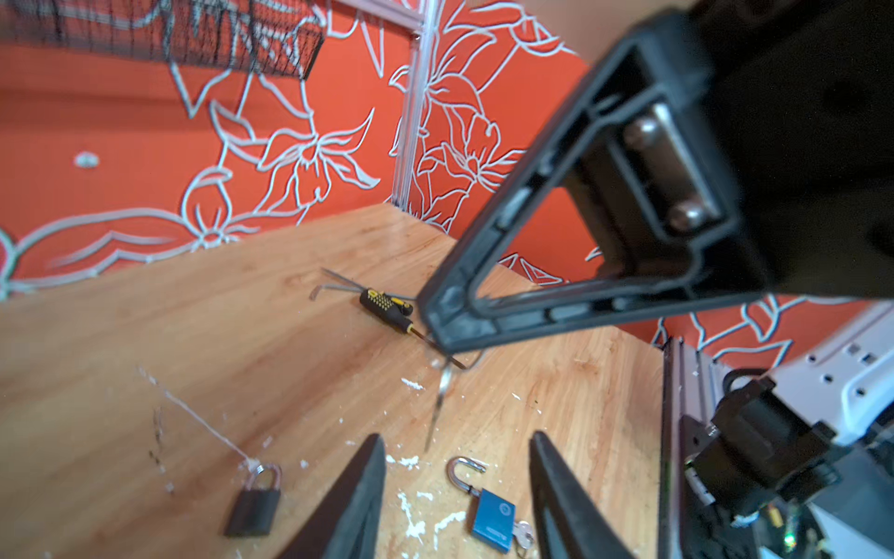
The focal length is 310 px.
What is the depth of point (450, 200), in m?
0.831
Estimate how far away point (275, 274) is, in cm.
50.7
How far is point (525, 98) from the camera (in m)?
0.653
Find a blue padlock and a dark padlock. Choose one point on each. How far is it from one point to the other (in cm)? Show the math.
Blue padlock: pixel (495, 517), depth: about 28.6 cm
Dark padlock: pixel (253, 513), depth: about 25.0 cm
Gap across the image: about 20.0 cm
Depth gap = 28.6 - 25.0 = 3.6 cm
Distance = sqrt(gap across the image^2 + depth gap^2) = sqrt(20.0^2 + 3.6^2) = 20.3 cm
